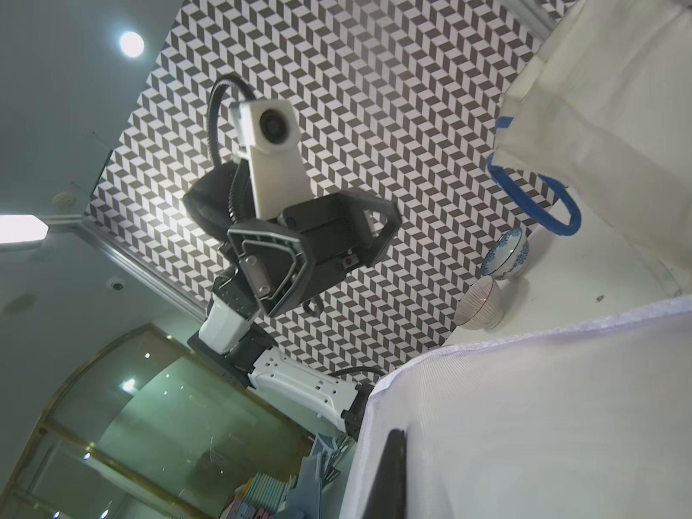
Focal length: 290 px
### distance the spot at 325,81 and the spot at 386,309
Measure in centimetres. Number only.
51.8

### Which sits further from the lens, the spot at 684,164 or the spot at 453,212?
spot at 453,212

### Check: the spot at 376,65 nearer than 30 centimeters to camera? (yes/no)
no

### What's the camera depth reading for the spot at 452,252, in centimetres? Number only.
68.7

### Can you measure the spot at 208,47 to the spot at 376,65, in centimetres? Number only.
36.2

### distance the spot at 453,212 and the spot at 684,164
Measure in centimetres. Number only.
48.3

